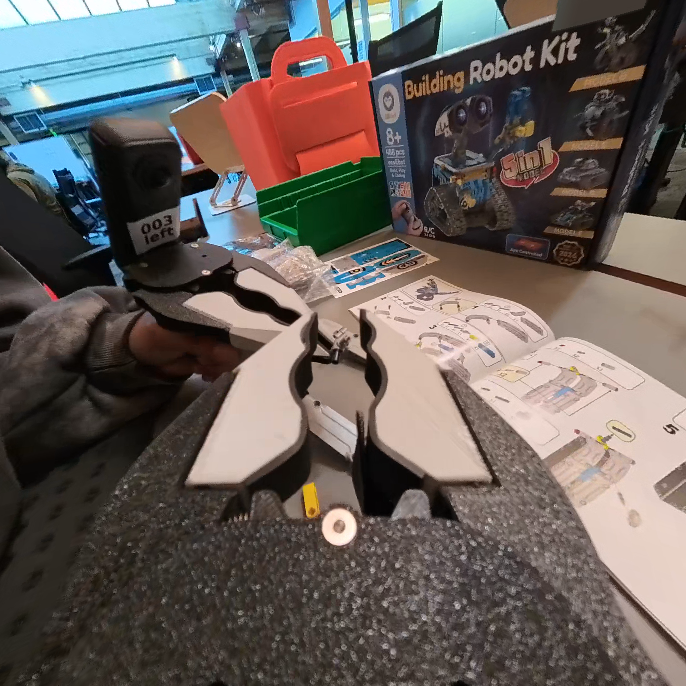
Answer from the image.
| dist the kit box located at (x=501, y=148) to the green bin located at (x=326, y=211) | 10.5 in |
| point (x=257, y=376) camera depth | 3.6 in |
| the kit box located at (x=501, y=148) z-depth | 12.9 in |
| farther one between the green bin located at (x=326, y=211) and the orange case located at (x=304, y=118) | the orange case |
| point (x=94, y=305) observed depth | 9.7 in |
| far object point (x=301, y=75) vs point (x=42, y=241) | point (x=301, y=75) |
| more distant of point (x=259, y=100) / point (x=617, y=403) | point (x=259, y=100) |
